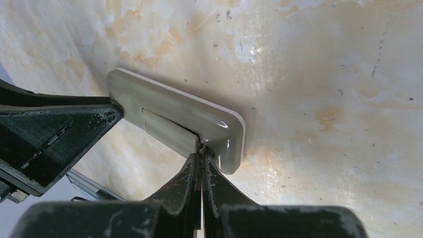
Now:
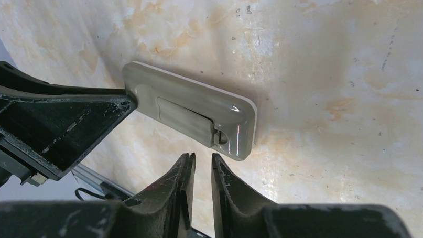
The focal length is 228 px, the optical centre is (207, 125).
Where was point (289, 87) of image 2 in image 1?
[275, 96]
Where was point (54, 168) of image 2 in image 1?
[35, 183]
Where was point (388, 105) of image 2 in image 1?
[380, 114]
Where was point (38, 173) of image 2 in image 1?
[18, 189]
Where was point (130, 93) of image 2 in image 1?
[115, 102]
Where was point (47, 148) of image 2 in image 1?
[27, 163]
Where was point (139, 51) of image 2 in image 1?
[123, 59]
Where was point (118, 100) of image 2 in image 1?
[103, 111]
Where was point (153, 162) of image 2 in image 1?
[145, 171]
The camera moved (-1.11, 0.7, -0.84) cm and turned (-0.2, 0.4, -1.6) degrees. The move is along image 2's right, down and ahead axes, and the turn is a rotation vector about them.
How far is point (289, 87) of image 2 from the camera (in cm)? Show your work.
In image 1: (275, 96)
Lens distortion: small
With the camera's turn undone = (275, 96) rotated by (0.2, -0.4, 1.6) degrees = (274, 97)
Shift in x = 274 - 289 = -15 px
Pixels from centre = 274 - 207 = 67 px
Depth = (focal length * move right - pixels from centre * move ahead) / shift = (228 * (-1.11) - 67 * (-0.84)) / (-15) = (-253.08 - (-56.28)) / (-15) = -196.8 / (-15) = 13.1 cm
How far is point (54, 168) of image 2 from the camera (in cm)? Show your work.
In image 1: (35, 183)
Lens distortion: small
With the camera's turn undone = (35, 183) rotated by (0.2, -0.4, 1.6) degrees = (31, 178)
Shift in x = 31 - 54 = -23 px
Pixels from centre = 31 - 207 = -176 px
Depth = (focal length * move right - pixels from centre * move ahead) / shift = (228 * (-1.11) - (-176) * (-0.84)) / (-23) = (-253.08 - 147.84) / (-23) = -400.92 / (-23) = 17.4 cm
